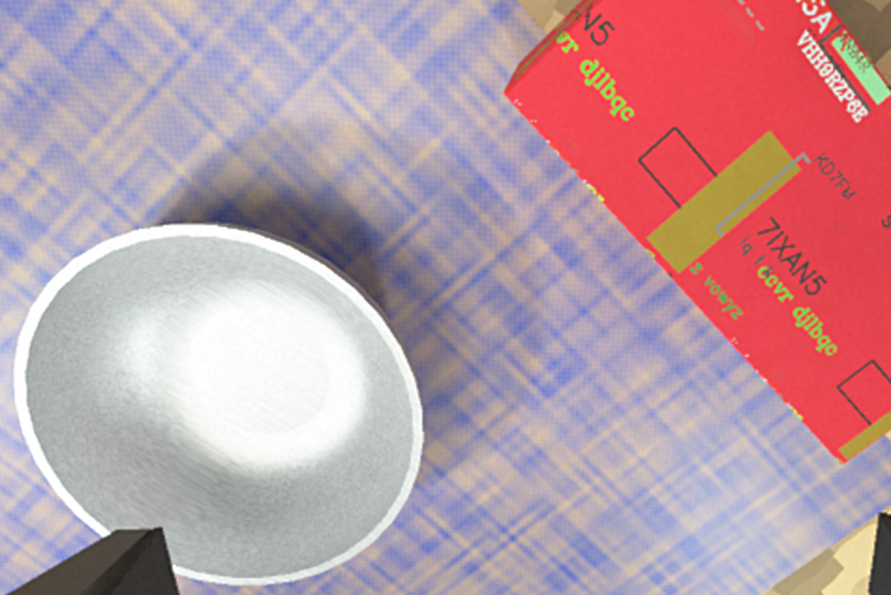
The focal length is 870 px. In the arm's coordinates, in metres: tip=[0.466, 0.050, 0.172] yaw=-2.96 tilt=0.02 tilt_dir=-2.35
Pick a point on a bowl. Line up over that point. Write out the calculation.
Bowl: pixel (222, 400)
Spot straight below the gripper: (540, 237)
Error right in the picture ≈ -0.121 m
Error up in the picture ≈ -0.057 m
Picture right, in the arm's axes = (cos(yaw), sin(yaw)) = (cos(-2.96), sin(-2.96)) = (-0.984, -0.181)
Picture up, in the arm's axes = (-sin(yaw), cos(yaw)) = (0.181, -0.984)
Move = error right * picture right + error up * picture up = -0.121 * (-0.984, -0.181) + (-0.057) * (0.181, -0.984) = (0.109, 0.078) m
Goal = tip + move = (0.466, 0.050) + (0.109, 0.078) = (0.575, 0.128) m
Distance to move = sqrt(0.109^2 + 0.078^2) = 0.134 m
Lined up already (within 0.02 m)? 0.134 >= 0.02, so no
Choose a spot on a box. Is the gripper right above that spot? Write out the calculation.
Box: pixel (775, 177)
Spot straight below the gripper: (540, 237)
Error right in the picture ≈ 0.059 m
Error up in the picture ≈ 0.038 m
Picture right, in the arm's axes = (cos(yaw), sin(yaw)) = (cos(-2.96), sin(-2.96)) = (-0.984, -0.181)
Picture up, in the arm's axes = (-sin(yaw), cos(yaw)) = (0.181, -0.984)
Move = error right * picture right + error up * picture up = 0.059 * (-0.984, -0.181) + 0.038 * (0.181, -0.984) = (-0.051, -0.048) m
Goal = tip + move = (0.466, 0.050) + (-0.051, -0.048) = (0.415, 0.002) m
Distance to move = sqrt((-0.051)^2 + (-0.048)^2) = 0.070 m
Lined up (within 0.02 m)? 0.070 >= 0.02, so no
